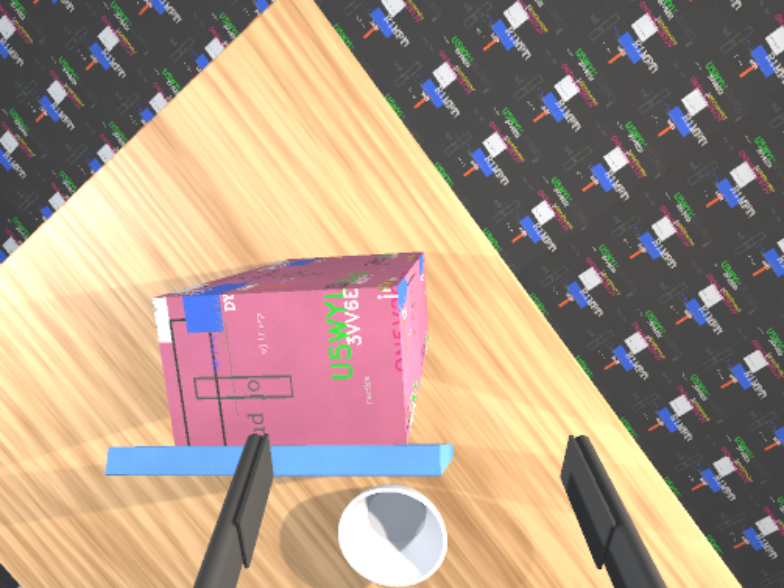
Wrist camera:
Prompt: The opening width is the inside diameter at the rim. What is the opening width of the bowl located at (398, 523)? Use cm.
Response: 8 centimeters

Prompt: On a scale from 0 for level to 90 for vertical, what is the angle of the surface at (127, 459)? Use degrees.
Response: 25°

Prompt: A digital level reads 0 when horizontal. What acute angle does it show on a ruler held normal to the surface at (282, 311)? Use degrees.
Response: 90°

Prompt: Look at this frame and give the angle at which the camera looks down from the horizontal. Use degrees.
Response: 79°

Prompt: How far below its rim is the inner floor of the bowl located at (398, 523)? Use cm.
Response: 3 centimeters

